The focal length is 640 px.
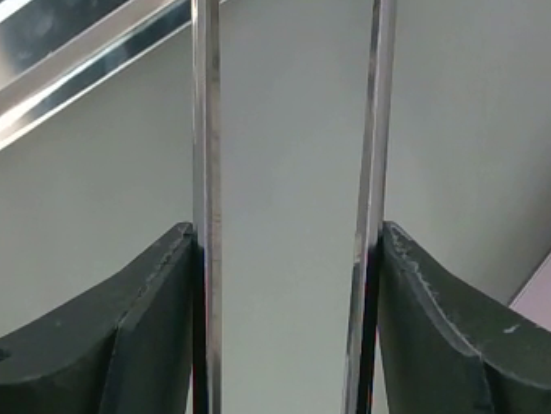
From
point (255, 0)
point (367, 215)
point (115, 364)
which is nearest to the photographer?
point (115, 364)

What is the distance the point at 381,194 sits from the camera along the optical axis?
0.258 meters

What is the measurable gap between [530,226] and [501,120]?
0.048 metres

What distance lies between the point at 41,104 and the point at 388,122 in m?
0.136

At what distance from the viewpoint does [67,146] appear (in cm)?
25.5

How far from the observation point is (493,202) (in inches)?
10.27

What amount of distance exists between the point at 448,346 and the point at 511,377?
20 mm

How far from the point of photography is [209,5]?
0.234m

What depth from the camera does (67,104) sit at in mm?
245

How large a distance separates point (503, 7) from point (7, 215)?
0.216 metres

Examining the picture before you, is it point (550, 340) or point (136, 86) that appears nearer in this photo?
point (550, 340)

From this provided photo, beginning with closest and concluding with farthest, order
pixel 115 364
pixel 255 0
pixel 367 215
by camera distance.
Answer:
1. pixel 115 364
2. pixel 255 0
3. pixel 367 215

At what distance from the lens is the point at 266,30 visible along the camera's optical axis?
23.9 centimetres

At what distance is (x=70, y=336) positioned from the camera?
84mm

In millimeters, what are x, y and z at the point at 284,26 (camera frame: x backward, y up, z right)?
(-239, 69, 3)

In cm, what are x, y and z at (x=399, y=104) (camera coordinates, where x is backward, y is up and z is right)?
(-24.8, 4.1, 4.9)

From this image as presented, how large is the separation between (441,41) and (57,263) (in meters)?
0.182

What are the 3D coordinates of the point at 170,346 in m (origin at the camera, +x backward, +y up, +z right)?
(-0.114, -0.024, -0.018)

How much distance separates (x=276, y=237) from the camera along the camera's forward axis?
26.7cm

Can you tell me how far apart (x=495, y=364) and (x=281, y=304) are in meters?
0.208

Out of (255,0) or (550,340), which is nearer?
(550,340)

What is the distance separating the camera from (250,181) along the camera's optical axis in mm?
259

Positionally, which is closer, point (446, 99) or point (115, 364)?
point (115, 364)
